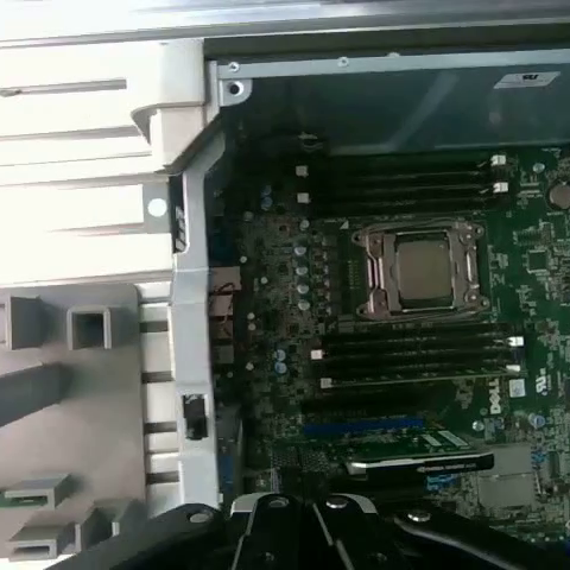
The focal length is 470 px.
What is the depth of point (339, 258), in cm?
36.1
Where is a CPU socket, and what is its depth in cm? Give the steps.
Location: (422, 264)
Edge pixels: (369, 273), (477, 268)
Span in pixels = √((477 - 369)² + (273 - 268)²) = 108 px
Actual span ≈ 8.3 cm
Distance from the camera = focal length · actual span / span in pixels = 470 · 8.3 / 108 = 36.1 cm
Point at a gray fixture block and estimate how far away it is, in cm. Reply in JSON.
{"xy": [55, 487], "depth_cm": 34.0}
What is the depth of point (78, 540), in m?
0.322
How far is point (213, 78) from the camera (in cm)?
21.3
